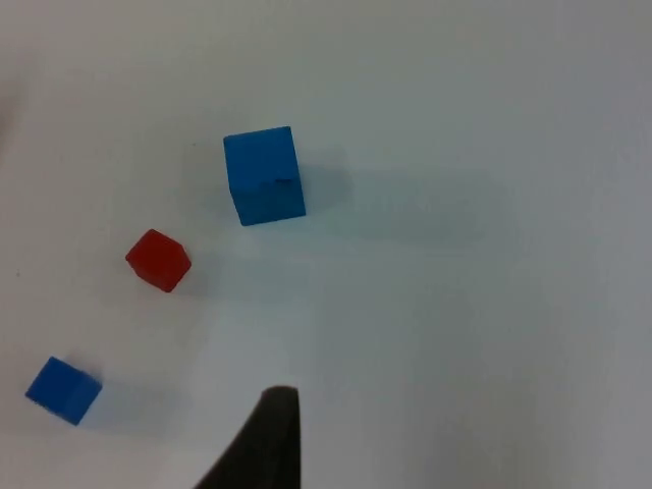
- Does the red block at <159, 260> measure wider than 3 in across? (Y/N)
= N
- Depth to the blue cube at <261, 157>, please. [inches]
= 17.0
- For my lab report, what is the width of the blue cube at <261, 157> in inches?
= 1.9
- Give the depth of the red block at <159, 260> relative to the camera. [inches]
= 16.7
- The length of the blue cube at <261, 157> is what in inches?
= 2.6
